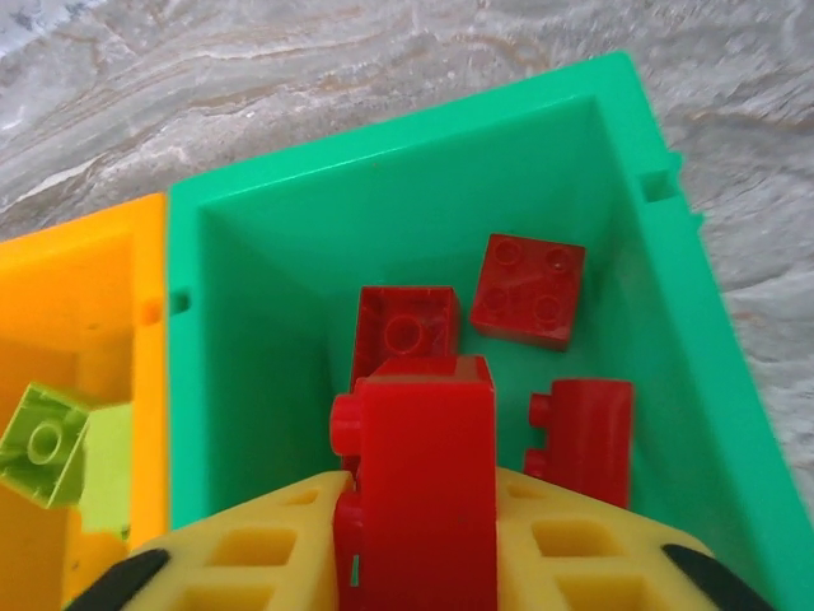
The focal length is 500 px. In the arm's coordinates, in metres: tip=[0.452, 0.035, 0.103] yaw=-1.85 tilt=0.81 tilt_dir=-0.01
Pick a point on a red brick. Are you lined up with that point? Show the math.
Red brick: at (421, 484)
Where the gripper would land if it went straight down: (414, 494)
Gap right in the image ~ 0.009 m
Gap up in the image ~ 0.002 m
Image right, in the arm's axes = (cos(yaw), sin(yaw)) = (cos(-1.85), sin(-1.85)) = (-0.276, -0.961)
Image up, in the arm's axes = (-sin(yaw), cos(yaw)) = (0.961, -0.276)
Move = gap right * image right + gap up * image up = 0.009 * (-0.276, -0.961) + 0.002 * (0.961, -0.276) = (-0.001, -0.009) m
Goal = tip + move = (0.452, 0.035) + (-0.001, -0.009) = (0.451, 0.026) m
Length of the move = sqrt((-0.001)**2 + (-0.009)**2) = 0.009 m
Lined up (within 0.02 m)? 0.009 < 0.02, so yes
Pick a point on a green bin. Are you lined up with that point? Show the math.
Green bin: at (382, 153)
Where the gripper would land if it went straight down: (414, 494)
Gap right in the image ~ -0.005 m
Gap up in the image ~ 0.077 m
Image right, in the arm's axes = (cos(yaw), sin(yaw)) = (cos(-1.85), sin(-1.85)) = (-0.276, -0.961)
Image up, in the arm's axes = (-sin(yaw), cos(yaw)) = (0.961, -0.276)
Move = gap right * image right + gap up * image up = -0.005 * (-0.276, -0.961) + 0.077 * (0.961, -0.276) = (0.075, -0.016) m
Goal = tip + move = (0.452, 0.035) + (0.075, -0.016) = (0.527, 0.019) m
Length of the move = sqrt(0.075**2 + (-0.016)**2) = 0.077 m
Lined up (within 0.02 m)? 0.077 >= 0.02, so no
